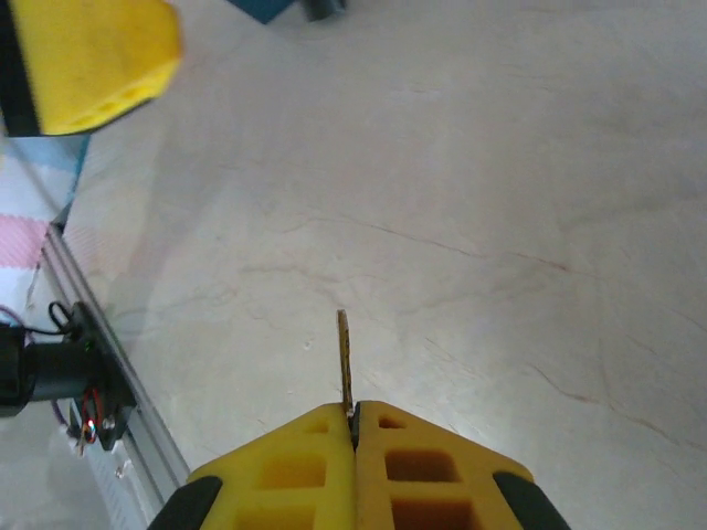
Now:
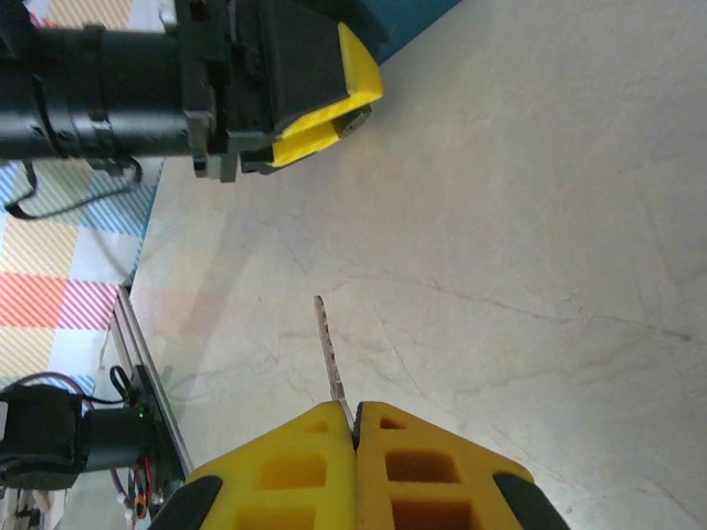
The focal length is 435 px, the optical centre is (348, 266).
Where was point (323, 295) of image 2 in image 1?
[283, 234]
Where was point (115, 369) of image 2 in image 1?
[54, 305]
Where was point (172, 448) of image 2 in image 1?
[122, 378]
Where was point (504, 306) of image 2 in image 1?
[440, 245]
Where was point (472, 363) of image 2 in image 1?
[412, 290]
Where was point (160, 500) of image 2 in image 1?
[112, 425]
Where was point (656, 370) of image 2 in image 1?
[543, 291]
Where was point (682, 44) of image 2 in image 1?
[584, 52]
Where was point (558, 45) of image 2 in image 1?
[498, 36]
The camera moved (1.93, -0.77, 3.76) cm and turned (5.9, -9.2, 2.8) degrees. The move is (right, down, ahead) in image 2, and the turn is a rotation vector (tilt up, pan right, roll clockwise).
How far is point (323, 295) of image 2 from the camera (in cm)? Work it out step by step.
Same point in image 1: (283, 234)
Lens distortion: small
With the camera's turn undone = (283, 234) rotated by (-5.9, 9.2, -2.8) degrees = (353, 281)
Shift in x = 353 - 323 = 30 px
Pixels from centre = 353 - 348 = 5 px
Depth = (focal length * move right - pixels from centre * move ahead) / shift = (435 * 1.93 - 5 * 3.76) / 30 = (839.55 - 18.8) / 30 = 820.75 / 30 = 27.4 cm
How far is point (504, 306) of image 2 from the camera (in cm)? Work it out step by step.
Same point in image 1: (440, 245)
Lens distortion: small
With the camera's turn undone = (440, 245) rotated by (-5.9, 9.2, -2.8) degrees = (516, 284)
Shift in y = 284 - 306 = -22 px
Pixels from centre = 284 - 266 = 18 px
Depth = (focal length * move down - pixels from centre * move ahead) / shift = (435 * (-0.77) - 18 * 3.76) / (-22) = (-334.95 - 67.68) / (-22) = -402.63 / (-22) = 18.3 cm
